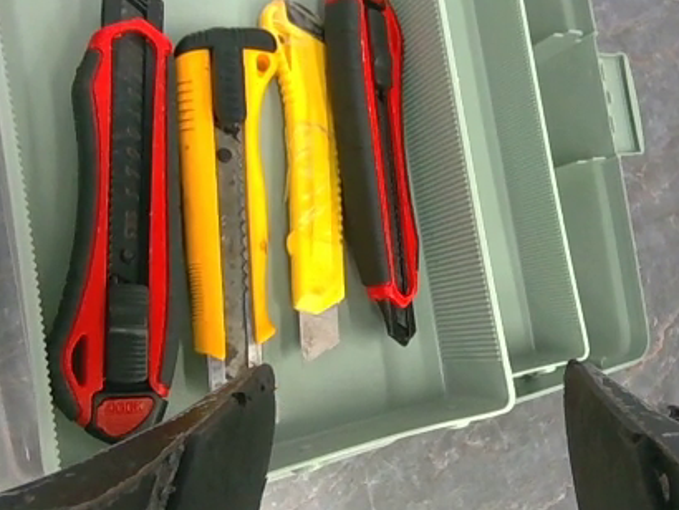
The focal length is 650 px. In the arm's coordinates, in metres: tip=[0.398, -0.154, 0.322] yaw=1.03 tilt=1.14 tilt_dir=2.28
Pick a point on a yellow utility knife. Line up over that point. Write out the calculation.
Yellow utility knife: pixel (227, 63)
Where the gripper would land: (143, 402)
Error right in the picture: about -0.020 m (as if seen from straight overhead; perspective puts the point's pixel right of the landing spot)
Error up in the picture: about 0.120 m
Picture right, in the arm's axes = (cos(yaw), sin(yaw)) = (cos(1.03), sin(1.03)) = (0.515, 0.857)
Picture up, in the arm's axes = (-sin(yaw), cos(yaw)) = (-0.857, 0.515)
Move = error right * picture right + error up * picture up = -0.020 * (0.515, 0.857) + 0.120 * (-0.857, 0.515) = (-0.113, 0.045) m
Goal = tip + move = (0.398, -0.154) + (-0.113, 0.045) = (0.285, -0.109) m
Length of the move = sqrt((-0.113)^2 + 0.045^2) = 0.122 m
Lined up to begin with (within 0.02 m)? 0.122 >= 0.02, so no
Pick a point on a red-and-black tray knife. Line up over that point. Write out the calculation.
Red-and-black tray knife: pixel (363, 33)
Where the gripper would land: (143, 402)
Error right in the picture: about 0.032 m
Error up in the picture: about 0.145 m
Picture right, in the arm's axes = (cos(yaw), sin(yaw)) = (cos(1.03), sin(1.03)) = (0.515, 0.857)
Picture up, in the arm's axes = (-sin(yaw), cos(yaw)) = (-0.857, 0.515)
Move = error right * picture right + error up * picture up = 0.032 * (0.515, 0.857) + 0.145 * (-0.857, 0.515) = (-0.108, 0.102) m
Goal = tip + move = (0.398, -0.154) + (-0.108, 0.102) = (0.290, -0.052) m
Length of the move = sqrt((-0.108)^2 + 0.102^2) = 0.149 m
Lined up to begin with (within 0.02 m)? 0.149 >= 0.02, so no
